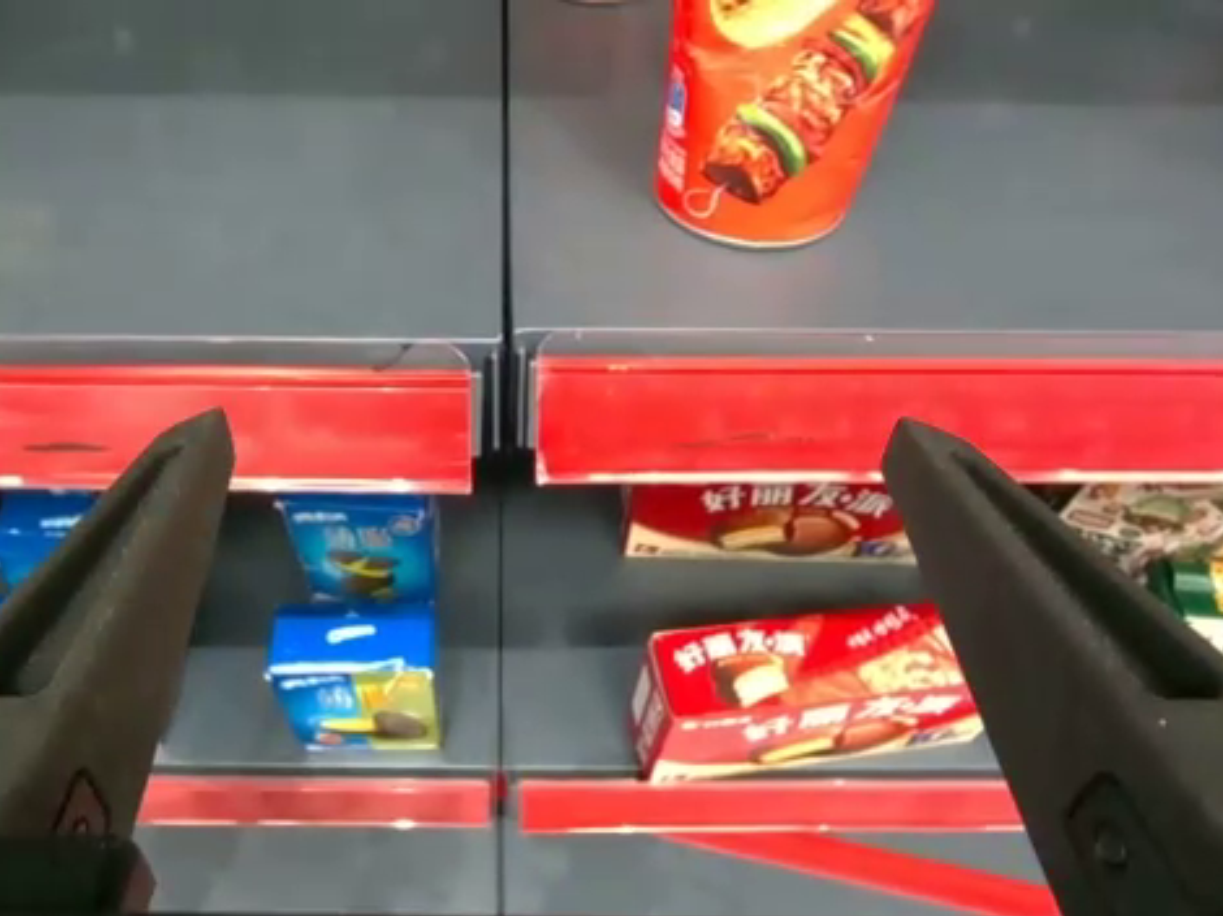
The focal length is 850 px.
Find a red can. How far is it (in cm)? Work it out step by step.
Position in the image: (781, 107)
Edges: (662, 124), (883, 124)
Size in pixels = 883 - 662 = 221 px
Physical size: about 6.4 cm
Depth = focal length * physical size / size in pixels = 850 * 6.4 / 221 = 24.6 cm
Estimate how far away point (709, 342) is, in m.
0.25
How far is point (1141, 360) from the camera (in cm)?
24.9
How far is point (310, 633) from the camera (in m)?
0.49
